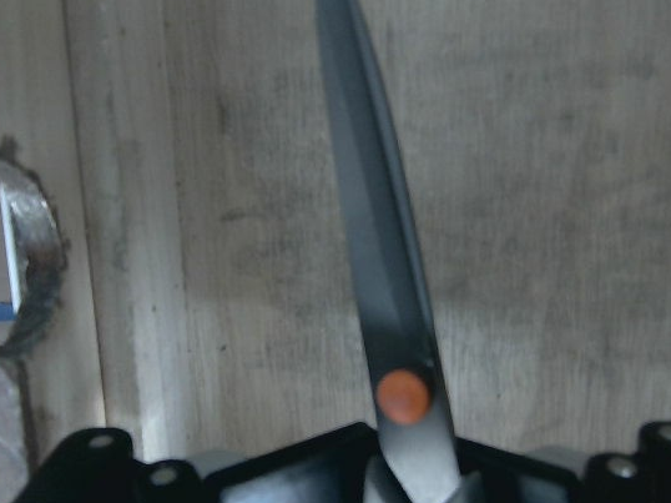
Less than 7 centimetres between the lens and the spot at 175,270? No.
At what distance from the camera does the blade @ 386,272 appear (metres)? I'd estimate 0.105 metres.
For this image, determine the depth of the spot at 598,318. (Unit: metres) 0.171 metres or so.
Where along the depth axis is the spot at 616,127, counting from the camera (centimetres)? About 16.2 centimetres from the camera.
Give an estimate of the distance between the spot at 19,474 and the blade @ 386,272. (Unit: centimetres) Estimated: 8.8 centimetres.
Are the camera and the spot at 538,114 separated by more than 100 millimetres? Yes.
